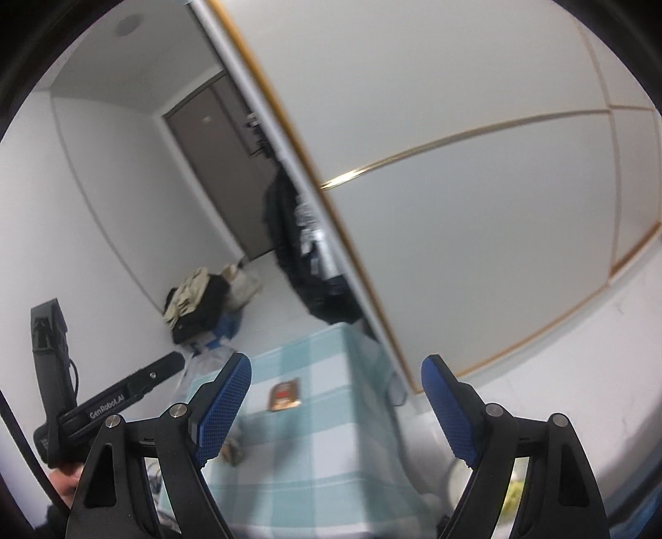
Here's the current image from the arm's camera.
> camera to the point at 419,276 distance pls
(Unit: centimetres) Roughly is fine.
43 centimetres.
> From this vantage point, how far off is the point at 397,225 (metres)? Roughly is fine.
The depth is 0.38 metres.
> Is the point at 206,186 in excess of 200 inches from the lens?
No
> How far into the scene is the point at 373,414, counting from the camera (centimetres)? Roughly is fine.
Maybe 40 centimetres.
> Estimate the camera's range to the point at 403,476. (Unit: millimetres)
355 millimetres, roughly.
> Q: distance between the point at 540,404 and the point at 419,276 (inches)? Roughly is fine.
~22 inches
